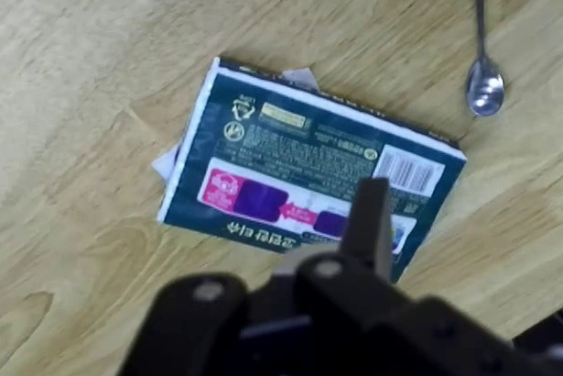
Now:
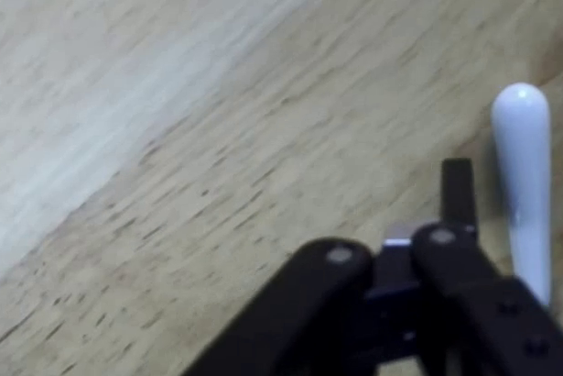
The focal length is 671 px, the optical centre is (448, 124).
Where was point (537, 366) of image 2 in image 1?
on the gripper
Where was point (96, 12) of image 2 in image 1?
out of view
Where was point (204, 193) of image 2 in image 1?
out of view
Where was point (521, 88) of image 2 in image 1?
out of view
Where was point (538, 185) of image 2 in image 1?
out of view
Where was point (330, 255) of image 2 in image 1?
on the gripper
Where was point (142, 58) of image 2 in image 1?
out of view
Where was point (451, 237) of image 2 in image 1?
on the gripper
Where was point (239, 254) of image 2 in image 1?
out of view
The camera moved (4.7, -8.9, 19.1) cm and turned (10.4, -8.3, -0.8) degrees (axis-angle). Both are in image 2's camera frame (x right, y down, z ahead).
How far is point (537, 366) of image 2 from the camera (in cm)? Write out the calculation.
Same point in image 1: it moves with the camera, so can't triangulate
Depth ≈ 8.4 cm
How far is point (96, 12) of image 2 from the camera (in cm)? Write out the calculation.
Same point in image 1: out of view, so can't triangulate
Depth ≈ 15.8 cm
